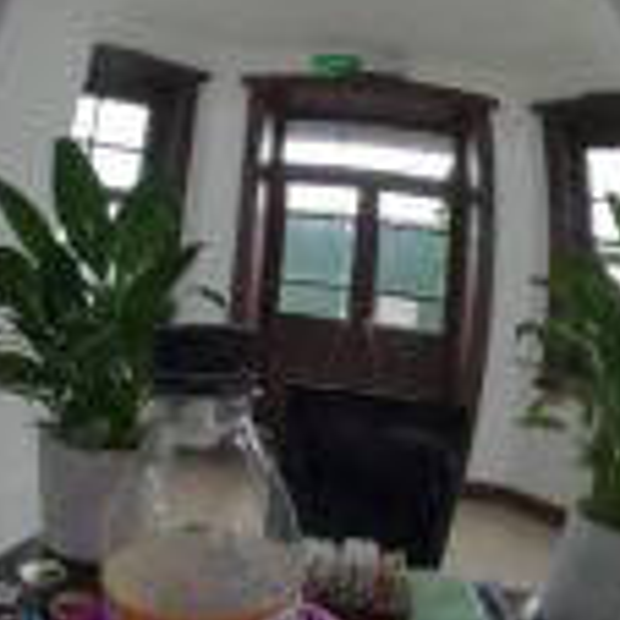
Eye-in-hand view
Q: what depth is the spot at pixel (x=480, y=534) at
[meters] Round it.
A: 2.6
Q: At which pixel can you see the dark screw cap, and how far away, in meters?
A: (x=211, y=353), 0.1 meters
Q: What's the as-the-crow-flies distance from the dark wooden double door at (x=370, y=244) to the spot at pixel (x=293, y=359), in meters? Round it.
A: 1.0
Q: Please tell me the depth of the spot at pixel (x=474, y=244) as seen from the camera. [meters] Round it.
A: 3.2
